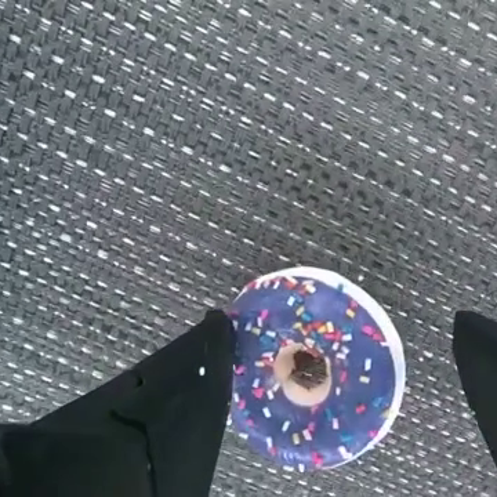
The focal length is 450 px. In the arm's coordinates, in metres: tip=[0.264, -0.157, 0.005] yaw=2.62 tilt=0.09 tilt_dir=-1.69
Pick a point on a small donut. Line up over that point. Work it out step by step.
Small donut: at (320, 361)
Spot straight below the gripper: (348, 331)
Offset right in the picture ≈ -0.007 m
Offset up in the picture ≈ -0.003 m
Picture right, in the arm's axes = (cos(yaw), sin(yaw)) = (cos(2.62), sin(2.62)) = (-0.867, 0.498)
Picture up, in the arm's axes = (-sin(yaw), cos(yaw)) = (-0.498, -0.867)
Move = offset right · picture right + offset up · picture up = -0.007 · (-0.867, 0.498) + (-0.003) · (-0.498, -0.867) = (0.008, -0.001) m
Target = tip + move = (0.264, -0.157) + (0.008, -0.001) = (0.272, -0.158) m
Length of the move = √(0.008² + (-0.001)²) = 0.008 m
Lined up to begin with (within 0.02 m)? 0.008 < 0.02, so yes
